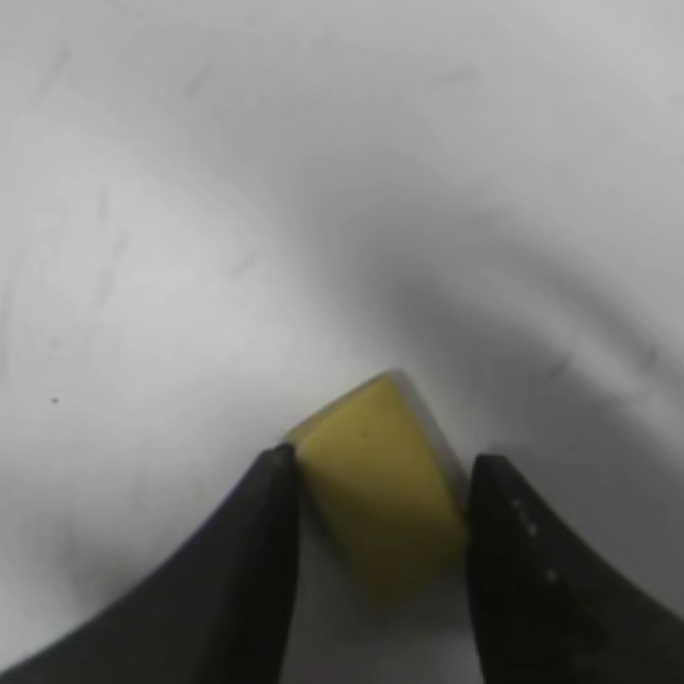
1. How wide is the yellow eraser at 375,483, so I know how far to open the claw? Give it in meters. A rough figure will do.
Probably around 0.02 m.
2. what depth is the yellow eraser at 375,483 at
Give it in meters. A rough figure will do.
0.11 m.
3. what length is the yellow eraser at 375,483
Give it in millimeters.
Maybe 32 mm.
